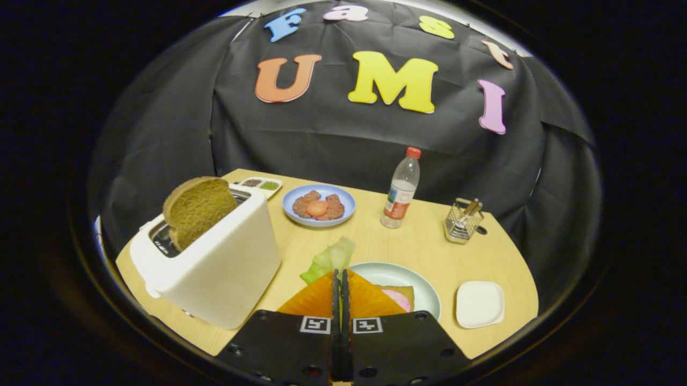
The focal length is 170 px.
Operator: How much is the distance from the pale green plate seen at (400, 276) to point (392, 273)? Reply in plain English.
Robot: My estimate is 0.017 m.
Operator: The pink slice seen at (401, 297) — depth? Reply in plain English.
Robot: It's 0.225 m away.
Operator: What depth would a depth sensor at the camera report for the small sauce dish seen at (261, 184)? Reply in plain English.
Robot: Roughly 0.582 m.
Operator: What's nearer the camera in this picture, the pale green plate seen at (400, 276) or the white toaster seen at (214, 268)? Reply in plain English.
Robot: Closer: the white toaster
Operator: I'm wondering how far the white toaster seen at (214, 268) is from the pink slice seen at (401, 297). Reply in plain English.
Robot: Somewhere around 0.268 m.
